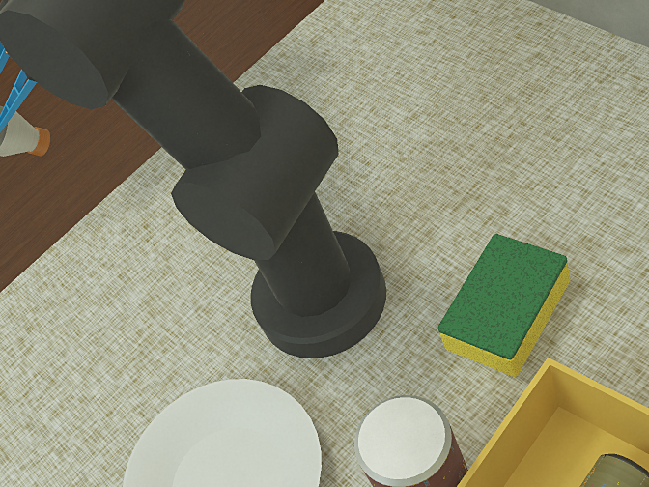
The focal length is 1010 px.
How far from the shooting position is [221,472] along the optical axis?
89.6 cm

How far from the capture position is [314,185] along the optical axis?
817mm

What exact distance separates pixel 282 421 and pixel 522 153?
0.36 m

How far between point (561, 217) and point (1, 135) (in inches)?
22.68

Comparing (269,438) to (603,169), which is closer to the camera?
(269,438)

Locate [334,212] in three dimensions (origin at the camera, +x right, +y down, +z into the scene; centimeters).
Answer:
(1.0, -3.3, 104.1)

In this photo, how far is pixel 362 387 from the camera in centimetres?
91.1

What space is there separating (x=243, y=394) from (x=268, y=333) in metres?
0.06

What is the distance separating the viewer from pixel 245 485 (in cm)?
88.2

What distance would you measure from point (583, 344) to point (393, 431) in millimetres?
218

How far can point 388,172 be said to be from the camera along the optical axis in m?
1.05

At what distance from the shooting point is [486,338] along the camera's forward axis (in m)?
0.86

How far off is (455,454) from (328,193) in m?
0.38

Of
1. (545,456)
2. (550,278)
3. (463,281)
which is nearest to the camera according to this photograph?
(545,456)

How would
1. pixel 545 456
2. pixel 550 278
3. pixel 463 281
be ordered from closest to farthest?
pixel 545 456 < pixel 550 278 < pixel 463 281

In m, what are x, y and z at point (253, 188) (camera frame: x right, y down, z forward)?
(-0.054, -0.042, 0.767)

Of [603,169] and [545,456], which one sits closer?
[545,456]

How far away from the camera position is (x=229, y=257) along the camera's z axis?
41.15 inches

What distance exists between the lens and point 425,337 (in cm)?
92.4

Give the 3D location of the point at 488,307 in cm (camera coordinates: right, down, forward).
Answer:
(14.3, 5.6, 88.0)

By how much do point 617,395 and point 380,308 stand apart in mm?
253

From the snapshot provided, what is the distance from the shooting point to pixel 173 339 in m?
1.00
